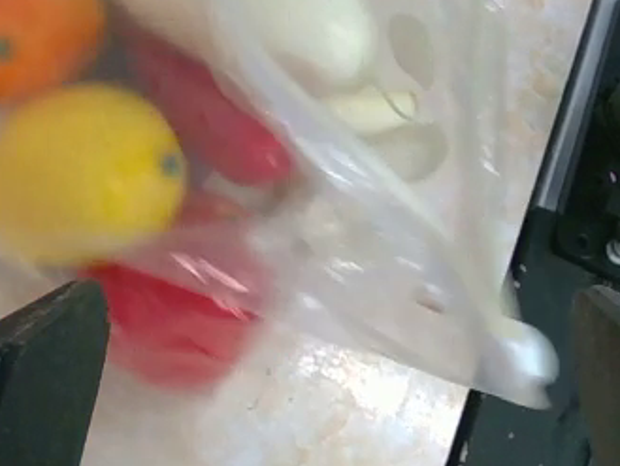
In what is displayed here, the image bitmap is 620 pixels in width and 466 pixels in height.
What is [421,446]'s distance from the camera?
379 millimetres

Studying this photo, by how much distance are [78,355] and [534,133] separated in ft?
1.219

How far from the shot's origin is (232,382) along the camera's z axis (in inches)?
14.42

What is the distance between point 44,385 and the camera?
121mm

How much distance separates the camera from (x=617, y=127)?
1.470 ft

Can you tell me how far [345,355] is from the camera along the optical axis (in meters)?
0.385

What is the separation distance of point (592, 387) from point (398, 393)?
0.838ft

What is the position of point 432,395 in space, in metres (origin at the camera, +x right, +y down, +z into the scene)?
(0.059, 0.077, 0.390)

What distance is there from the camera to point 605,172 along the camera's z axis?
0.448m

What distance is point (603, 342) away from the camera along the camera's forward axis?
0.128 meters

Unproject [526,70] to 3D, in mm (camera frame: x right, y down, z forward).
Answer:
(128, -96, 474)

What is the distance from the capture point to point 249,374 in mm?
370

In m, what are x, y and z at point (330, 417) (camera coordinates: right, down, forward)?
(0.010, 0.083, 0.373)

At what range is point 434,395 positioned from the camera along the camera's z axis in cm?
39.0
